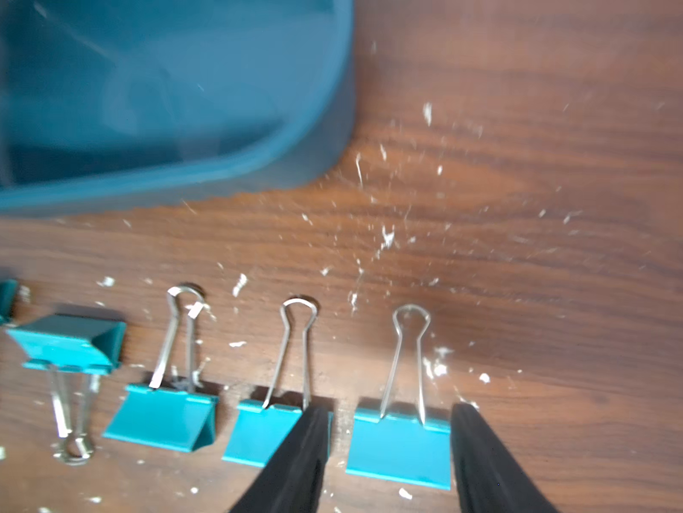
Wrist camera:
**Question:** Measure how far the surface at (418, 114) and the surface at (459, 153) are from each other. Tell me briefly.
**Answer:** ~0.032 metres

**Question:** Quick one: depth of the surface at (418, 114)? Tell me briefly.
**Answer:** Roughly 0.161 metres from the viewpoint.

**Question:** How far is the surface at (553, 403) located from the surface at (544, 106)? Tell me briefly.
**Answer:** Approximately 0.151 metres.

